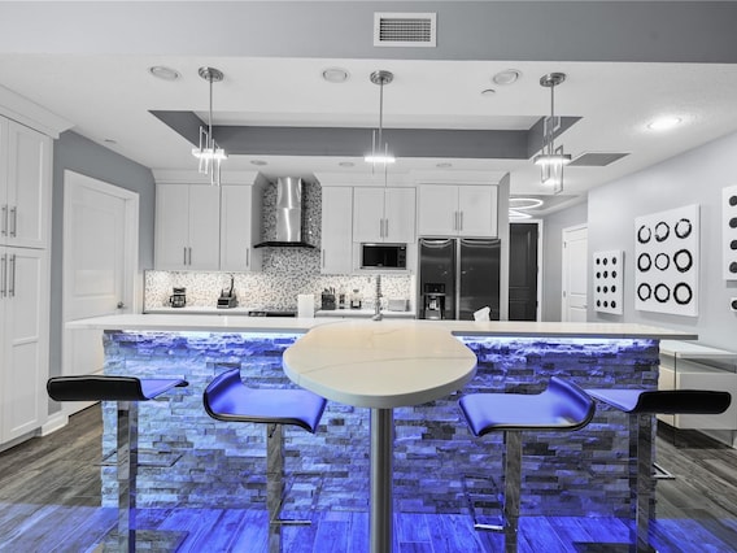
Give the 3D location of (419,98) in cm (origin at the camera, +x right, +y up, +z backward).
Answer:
(34, 118, -266)

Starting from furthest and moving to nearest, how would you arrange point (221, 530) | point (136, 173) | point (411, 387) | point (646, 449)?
point (136, 173) → point (221, 530) → point (646, 449) → point (411, 387)

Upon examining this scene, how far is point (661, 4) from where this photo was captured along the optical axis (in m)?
2.19

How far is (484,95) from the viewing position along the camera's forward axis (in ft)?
8.56

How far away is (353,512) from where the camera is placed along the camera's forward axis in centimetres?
219

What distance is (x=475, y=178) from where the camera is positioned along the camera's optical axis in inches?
175

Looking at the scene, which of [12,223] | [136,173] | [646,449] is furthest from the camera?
[136,173]

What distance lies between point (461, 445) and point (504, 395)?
2.14ft

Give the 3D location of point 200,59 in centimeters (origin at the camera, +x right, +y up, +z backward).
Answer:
(-94, 121, -226)

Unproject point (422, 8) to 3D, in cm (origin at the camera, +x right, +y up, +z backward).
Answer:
(30, 150, -225)

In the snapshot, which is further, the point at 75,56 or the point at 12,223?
the point at 12,223

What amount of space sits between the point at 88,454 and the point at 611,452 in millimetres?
3380

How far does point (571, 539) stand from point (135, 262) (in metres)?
4.52

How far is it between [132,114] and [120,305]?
2106 millimetres

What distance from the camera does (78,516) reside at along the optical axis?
7.07ft

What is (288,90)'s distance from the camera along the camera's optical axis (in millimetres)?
2607

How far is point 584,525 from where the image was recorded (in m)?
2.10

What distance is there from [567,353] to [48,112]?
3.89 metres

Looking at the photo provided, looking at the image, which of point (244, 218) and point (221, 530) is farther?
point (244, 218)

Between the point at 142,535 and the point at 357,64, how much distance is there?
2730mm

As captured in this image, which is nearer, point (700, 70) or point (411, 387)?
point (411, 387)

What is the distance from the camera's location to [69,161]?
3.45 meters

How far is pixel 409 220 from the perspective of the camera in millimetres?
4670
